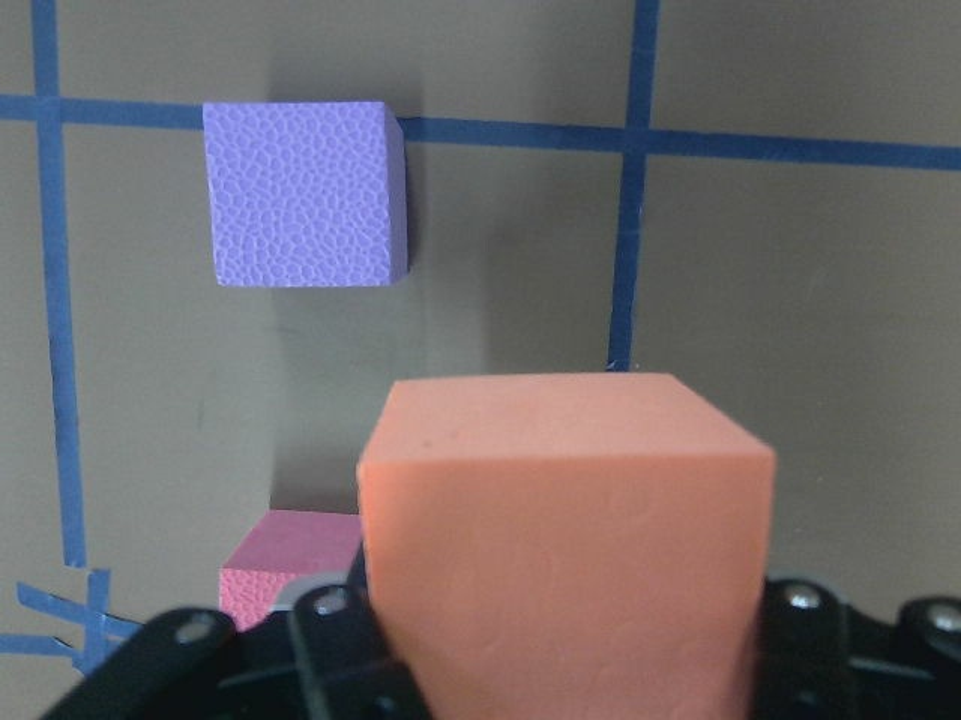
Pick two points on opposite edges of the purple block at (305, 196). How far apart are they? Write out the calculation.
Physical size ~ 5.8 cm
Edge pixels: (304, 104), (306, 286)
Apparent size = sqrt((306 - 304)**2 + (286 - 104)**2) = 182 px
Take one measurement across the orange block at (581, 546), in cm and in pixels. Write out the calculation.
Physical size ~ 6.2 cm
Edge pixels: (367, 546), (766, 546)
Apparent size = 766 - 367 = 399 px
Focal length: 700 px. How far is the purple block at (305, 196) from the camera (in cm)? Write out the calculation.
Distance = focal length * physical size / apparent size = 700 * 5.8 / 182 = 22.3 cm
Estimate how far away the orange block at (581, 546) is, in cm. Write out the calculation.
Distance = focal length * physical size / apparent size = 700 * 6.2 / 399 = 10.9 cm
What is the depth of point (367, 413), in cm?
30.7
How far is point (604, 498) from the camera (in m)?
0.108
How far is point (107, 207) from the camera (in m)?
0.290
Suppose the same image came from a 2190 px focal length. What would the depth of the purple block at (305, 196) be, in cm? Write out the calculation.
Distance = focal length * physical size / apparent size = 2190 * 5.8 / 182 = 69.8 cm
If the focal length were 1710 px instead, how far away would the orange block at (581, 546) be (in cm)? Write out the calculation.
Distance = focal length * physical size / apparent size = 1710 * 6.2 / 399 = 26.6 cm
